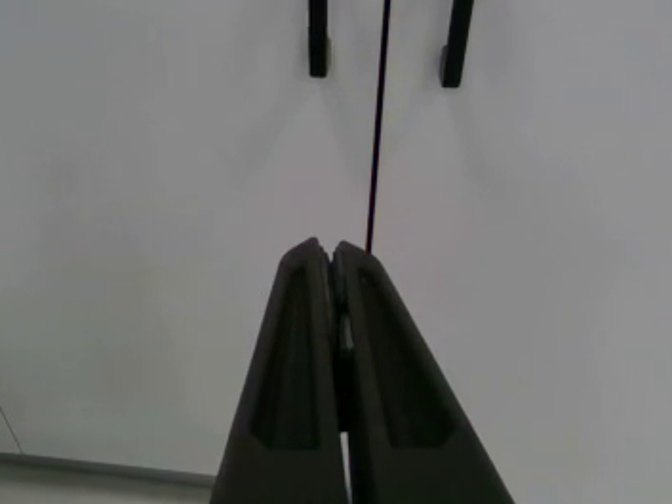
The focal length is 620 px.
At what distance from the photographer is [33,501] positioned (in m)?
0.735

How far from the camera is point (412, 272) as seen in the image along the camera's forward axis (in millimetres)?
461

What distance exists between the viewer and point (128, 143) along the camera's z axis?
417 millimetres

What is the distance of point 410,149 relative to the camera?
40.2cm

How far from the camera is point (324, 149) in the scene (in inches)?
15.98

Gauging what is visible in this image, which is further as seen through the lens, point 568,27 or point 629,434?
point 629,434

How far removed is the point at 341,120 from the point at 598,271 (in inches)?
8.22

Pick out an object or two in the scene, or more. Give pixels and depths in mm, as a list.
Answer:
- cupboard doors [594, 221]: 422 mm

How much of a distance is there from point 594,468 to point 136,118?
1.639 feet

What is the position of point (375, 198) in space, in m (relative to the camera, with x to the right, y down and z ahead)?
(0.026, -0.035, 0.425)

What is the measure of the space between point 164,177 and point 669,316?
1.228 ft

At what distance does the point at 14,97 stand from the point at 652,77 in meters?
0.392

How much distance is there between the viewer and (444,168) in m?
0.407

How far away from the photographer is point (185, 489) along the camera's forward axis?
2.472 ft

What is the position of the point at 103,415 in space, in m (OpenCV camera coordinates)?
(-0.235, 0.166, 0.609)

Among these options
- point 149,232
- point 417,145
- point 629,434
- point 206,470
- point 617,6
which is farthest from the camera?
point 206,470

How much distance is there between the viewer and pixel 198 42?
1.218ft

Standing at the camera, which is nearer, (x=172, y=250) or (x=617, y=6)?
(x=617, y=6)
